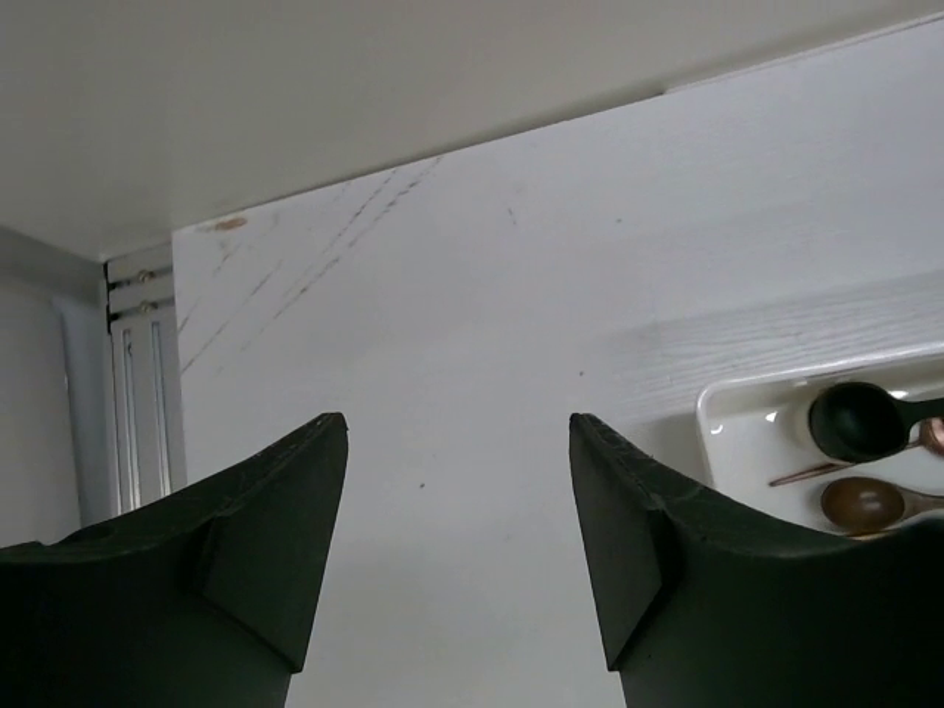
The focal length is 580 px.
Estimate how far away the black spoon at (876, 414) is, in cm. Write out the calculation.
Physical size ≈ 4.2 cm
Opposite edges: (876, 385), (876, 459)
Size in pixels = 459 - 385 = 74 px
Distance = focal length * physical size / size in pixels = 580 * 4.2 / 74 = 32.9 cm
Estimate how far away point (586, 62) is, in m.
0.385
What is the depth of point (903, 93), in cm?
39.7
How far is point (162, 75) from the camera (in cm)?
32.2
